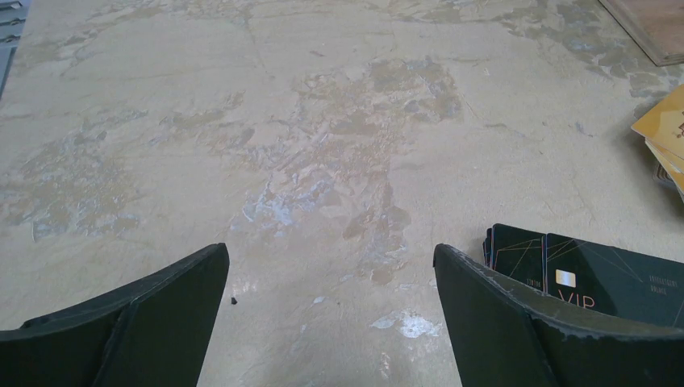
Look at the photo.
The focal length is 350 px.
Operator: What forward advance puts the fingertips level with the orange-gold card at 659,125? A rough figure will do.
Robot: Estimated 13 centimetres.
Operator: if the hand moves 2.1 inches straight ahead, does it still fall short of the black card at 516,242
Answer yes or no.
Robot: No
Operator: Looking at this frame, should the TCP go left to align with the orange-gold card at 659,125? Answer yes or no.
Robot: No
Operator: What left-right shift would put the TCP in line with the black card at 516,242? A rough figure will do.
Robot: Around 11 centimetres right.
